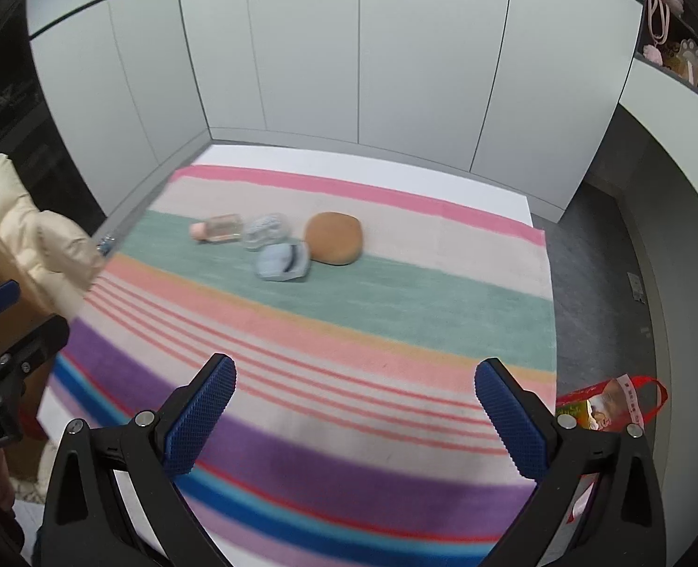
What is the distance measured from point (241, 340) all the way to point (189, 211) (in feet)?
0.722

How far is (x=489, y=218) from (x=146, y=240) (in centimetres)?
45.8

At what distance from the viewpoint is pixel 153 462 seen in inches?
1.84

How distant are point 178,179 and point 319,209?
266 mm

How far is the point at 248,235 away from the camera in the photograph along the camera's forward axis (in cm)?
30.1

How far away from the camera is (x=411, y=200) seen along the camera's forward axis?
0.346m

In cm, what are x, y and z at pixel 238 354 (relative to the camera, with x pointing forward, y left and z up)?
(24.0, 9.9, -6.4)

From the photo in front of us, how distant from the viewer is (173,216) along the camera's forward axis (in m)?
0.344

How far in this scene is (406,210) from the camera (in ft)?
1.103

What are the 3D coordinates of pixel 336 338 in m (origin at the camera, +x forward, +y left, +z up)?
(0.249, 0.011, -0.048)

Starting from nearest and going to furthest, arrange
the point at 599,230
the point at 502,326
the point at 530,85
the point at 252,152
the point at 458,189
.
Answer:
the point at 502,326, the point at 458,189, the point at 252,152, the point at 530,85, the point at 599,230

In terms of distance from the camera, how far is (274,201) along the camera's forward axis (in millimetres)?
349

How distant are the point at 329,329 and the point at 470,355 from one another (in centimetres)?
12.9

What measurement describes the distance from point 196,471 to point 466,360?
0.255 metres

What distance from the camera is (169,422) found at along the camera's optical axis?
63mm

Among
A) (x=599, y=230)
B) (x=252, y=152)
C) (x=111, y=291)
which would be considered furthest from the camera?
(x=599, y=230)

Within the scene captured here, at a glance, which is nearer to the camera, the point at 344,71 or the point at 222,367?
the point at 222,367

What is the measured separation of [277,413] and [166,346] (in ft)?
0.440

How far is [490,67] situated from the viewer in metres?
0.634

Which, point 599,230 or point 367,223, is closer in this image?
point 367,223

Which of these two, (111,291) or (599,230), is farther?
(599,230)

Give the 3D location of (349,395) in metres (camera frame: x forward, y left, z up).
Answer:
(0.221, 0.000, -0.090)

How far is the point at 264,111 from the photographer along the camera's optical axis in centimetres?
111.7
